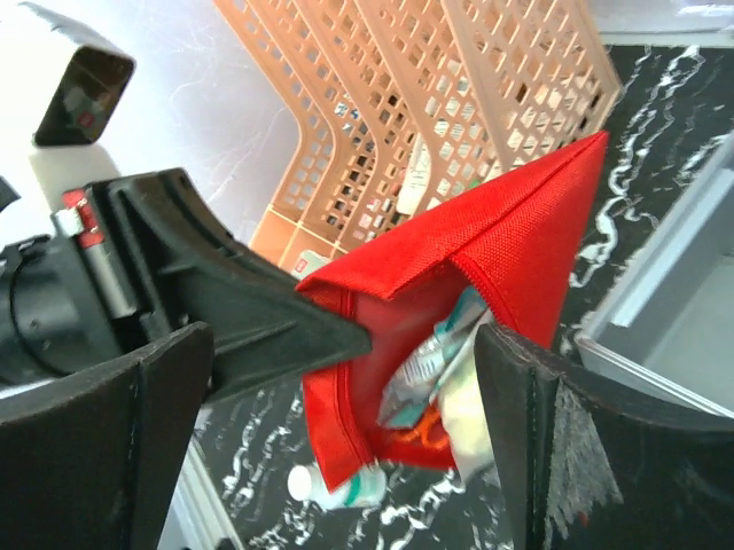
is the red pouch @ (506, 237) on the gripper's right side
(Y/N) Y
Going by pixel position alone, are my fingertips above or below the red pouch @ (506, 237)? Below
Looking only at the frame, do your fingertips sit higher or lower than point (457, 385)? Higher
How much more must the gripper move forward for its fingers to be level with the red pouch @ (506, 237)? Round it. Roughly 4 centimetres
